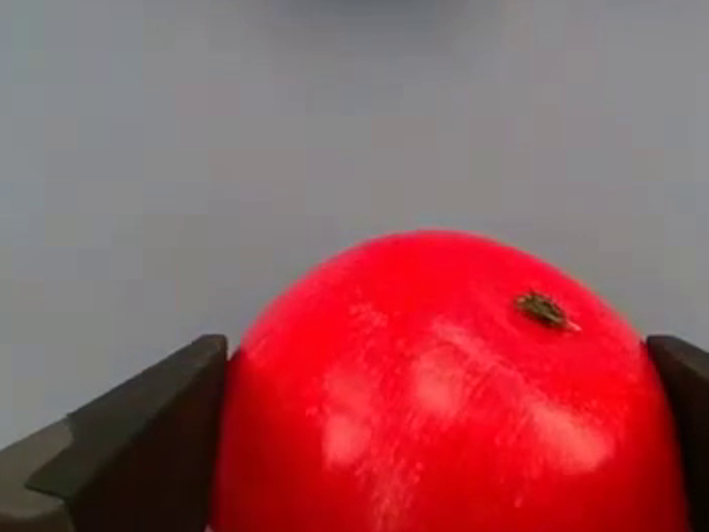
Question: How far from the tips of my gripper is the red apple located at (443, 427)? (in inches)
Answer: 1.2 in away.

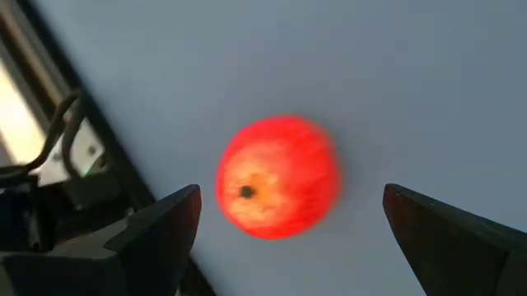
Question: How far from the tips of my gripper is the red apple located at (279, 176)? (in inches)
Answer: 1.6 in away.

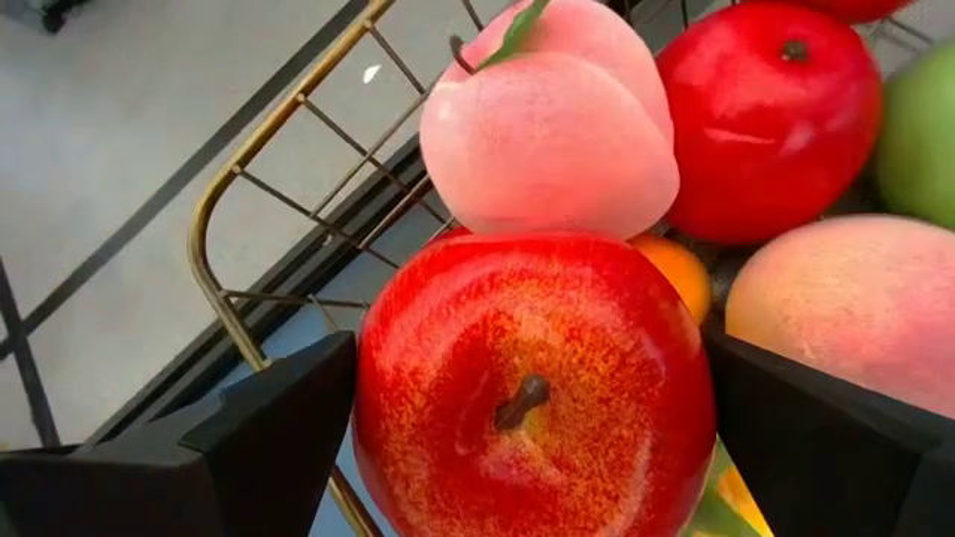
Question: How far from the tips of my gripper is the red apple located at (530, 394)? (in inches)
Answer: 0.9 in away.

